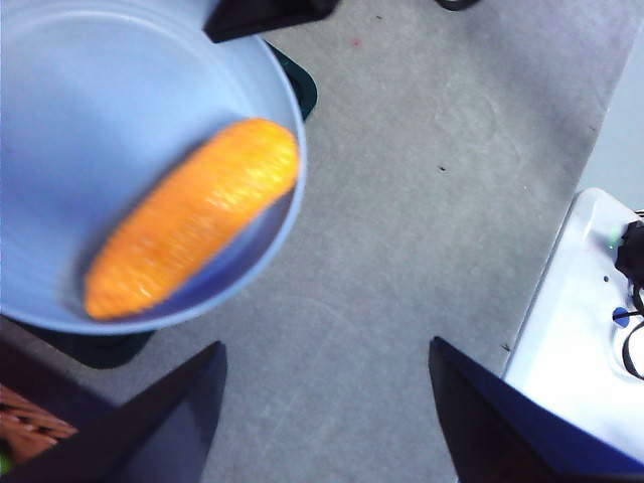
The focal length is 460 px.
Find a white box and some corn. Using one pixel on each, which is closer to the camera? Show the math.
White box: pixel (579, 333), depth: about 40.9 cm
Corn: pixel (192, 215), depth: about 23.7 cm
Comparison: 23.7 < 40.9
Closer: corn
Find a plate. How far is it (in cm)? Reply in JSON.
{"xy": [92, 112], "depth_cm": 23.7}
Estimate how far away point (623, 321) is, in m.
0.425
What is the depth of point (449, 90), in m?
0.429
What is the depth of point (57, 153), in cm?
23.0
